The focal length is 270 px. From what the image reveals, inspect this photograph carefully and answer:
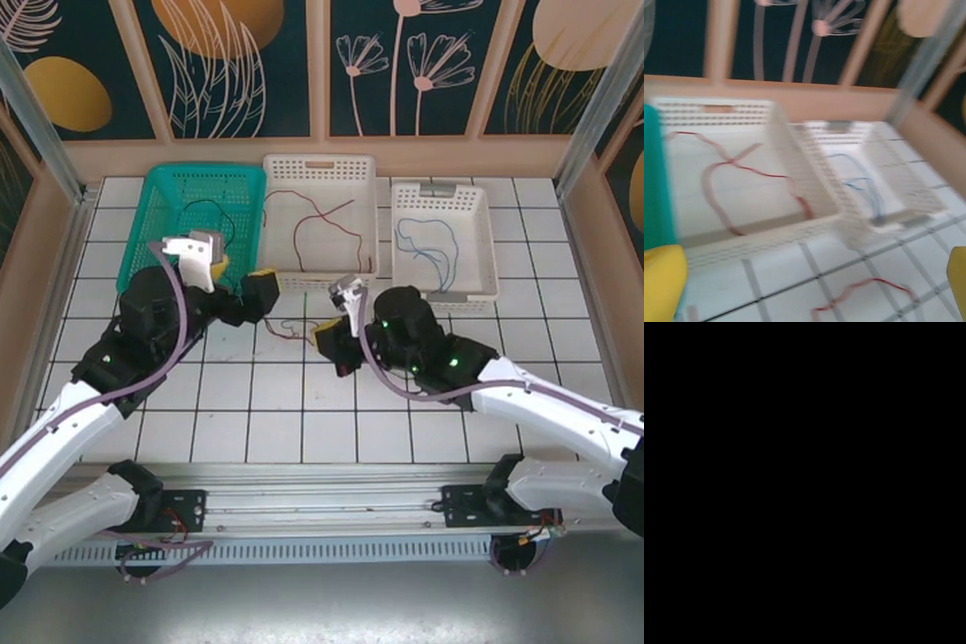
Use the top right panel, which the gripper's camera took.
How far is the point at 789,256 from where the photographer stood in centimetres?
42.9

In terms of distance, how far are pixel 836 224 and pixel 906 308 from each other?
17.8 centimetres

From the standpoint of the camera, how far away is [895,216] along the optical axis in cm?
56.8

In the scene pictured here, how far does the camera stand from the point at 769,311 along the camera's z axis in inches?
14.15

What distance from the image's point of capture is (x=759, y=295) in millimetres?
371

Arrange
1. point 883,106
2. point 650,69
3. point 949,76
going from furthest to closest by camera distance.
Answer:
point 883,106, point 949,76, point 650,69

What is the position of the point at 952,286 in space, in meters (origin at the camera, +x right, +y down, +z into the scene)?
(0.052, 0.045, 0.091)

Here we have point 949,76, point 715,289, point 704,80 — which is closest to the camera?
point 715,289

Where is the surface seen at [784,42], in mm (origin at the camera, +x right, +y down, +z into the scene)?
(-43, -253, 568)

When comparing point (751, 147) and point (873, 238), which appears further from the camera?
point (751, 147)

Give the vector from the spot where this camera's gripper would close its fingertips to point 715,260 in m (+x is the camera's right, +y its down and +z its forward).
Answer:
(-0.125, 0.099, 0.266)

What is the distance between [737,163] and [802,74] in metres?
0.272

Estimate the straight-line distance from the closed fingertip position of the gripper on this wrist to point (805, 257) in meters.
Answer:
0.365

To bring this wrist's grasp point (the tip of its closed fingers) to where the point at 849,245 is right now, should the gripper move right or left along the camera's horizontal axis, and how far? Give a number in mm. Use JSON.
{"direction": "right", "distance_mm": 76}

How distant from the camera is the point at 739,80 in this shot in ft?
1.905

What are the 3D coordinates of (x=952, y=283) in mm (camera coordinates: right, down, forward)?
(52, 44, 92)

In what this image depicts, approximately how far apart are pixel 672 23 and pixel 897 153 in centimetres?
51.9

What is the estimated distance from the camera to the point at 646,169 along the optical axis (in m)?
0.424

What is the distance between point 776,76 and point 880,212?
1.261ft

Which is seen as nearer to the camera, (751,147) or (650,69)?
(650,69)

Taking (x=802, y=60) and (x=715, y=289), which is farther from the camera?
(x=802, y=60)

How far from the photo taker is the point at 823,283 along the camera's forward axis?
41.1 centimetres

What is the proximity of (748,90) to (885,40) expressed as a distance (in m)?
0.384

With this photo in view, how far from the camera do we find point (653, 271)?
0.258ft

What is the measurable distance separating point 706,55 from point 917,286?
577mm

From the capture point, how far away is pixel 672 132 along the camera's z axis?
0.544 meters

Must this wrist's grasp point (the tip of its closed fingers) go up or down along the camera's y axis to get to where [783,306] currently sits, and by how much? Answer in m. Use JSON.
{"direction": "down", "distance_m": 0.169}
